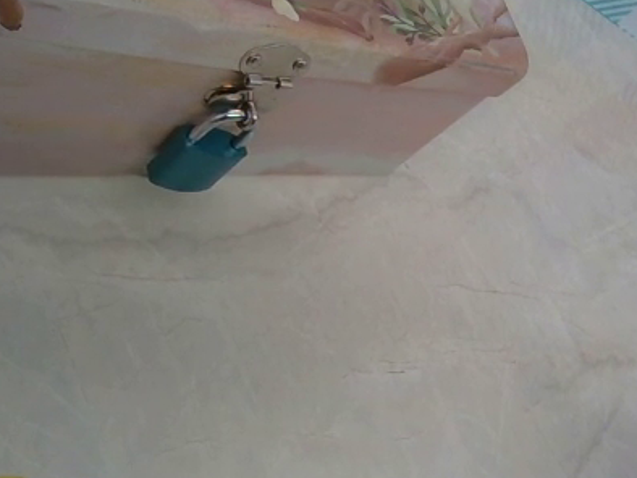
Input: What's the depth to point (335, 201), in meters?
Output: about 0.283 meters
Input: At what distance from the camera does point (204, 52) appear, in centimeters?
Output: about 17.1 centimeters
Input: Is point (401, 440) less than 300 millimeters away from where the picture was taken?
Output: yes
